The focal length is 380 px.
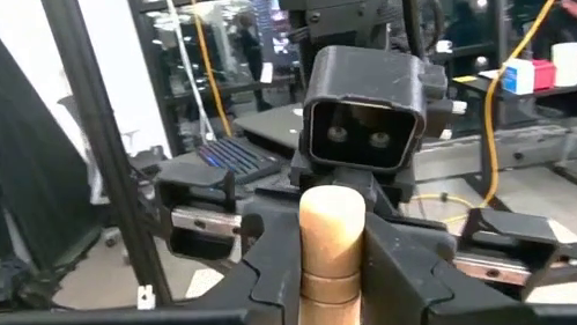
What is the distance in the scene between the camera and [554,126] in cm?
321.1

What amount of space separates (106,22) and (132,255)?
3.208 meters

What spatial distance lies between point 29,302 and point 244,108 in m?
3.088

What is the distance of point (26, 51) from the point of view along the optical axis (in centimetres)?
279.4

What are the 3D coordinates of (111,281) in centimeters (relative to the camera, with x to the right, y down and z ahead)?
(-110.0, 74.1, 235.0)

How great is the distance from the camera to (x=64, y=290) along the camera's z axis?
7.742 ft

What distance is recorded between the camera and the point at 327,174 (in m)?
0.175

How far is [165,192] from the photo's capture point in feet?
0.603

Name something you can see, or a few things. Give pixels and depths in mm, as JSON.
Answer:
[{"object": "wooden handle", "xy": [333, 257], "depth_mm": 90}]

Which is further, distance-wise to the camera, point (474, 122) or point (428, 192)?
point (474, 122)

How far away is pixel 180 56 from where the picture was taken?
3.503 meters

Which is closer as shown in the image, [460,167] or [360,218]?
[360,218]

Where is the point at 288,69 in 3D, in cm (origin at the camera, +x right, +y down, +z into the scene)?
(0.1, -33.8, 137.2)

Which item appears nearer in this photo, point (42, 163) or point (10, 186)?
point (10, 186)

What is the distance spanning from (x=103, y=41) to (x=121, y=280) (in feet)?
6.619

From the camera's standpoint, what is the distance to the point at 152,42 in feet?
11.457

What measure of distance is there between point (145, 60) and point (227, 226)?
370.8 centimetres

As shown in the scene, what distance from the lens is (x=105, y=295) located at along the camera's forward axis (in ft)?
7.305
